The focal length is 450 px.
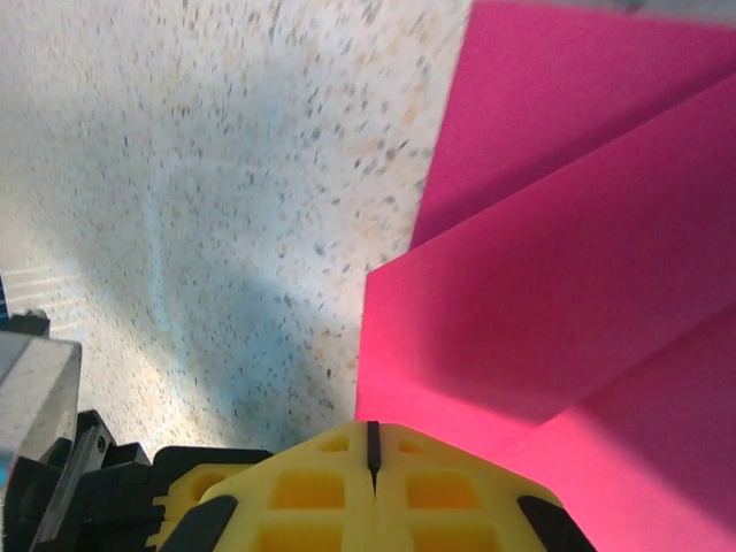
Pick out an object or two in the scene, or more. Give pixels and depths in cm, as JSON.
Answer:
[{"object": "layered paper", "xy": [552, 288], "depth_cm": 9.4}]

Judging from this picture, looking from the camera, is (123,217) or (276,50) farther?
(123,217)

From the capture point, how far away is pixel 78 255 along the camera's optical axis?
1.026ft

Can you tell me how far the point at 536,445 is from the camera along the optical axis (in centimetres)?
10.3

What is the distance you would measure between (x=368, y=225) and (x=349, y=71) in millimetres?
42

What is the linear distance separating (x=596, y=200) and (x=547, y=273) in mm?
17

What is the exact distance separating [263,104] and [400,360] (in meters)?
0.094

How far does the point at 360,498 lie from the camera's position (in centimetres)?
6.2

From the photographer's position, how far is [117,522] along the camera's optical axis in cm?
12.8

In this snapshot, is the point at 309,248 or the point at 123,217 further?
the point at 123,217

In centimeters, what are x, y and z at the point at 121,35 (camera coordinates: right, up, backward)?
(-11.4, 11.3, -20.5)

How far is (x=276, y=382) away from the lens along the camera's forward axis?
0.175m

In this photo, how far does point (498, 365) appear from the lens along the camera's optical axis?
10.6 cm

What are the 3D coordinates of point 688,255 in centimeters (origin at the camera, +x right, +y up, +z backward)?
(5.5, 0.4, -7.6)

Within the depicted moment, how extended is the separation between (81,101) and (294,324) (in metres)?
0.203

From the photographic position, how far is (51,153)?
30.8 cm

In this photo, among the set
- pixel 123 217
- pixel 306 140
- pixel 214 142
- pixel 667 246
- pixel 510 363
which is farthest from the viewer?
pixel 123 217

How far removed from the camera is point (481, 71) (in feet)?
0.317
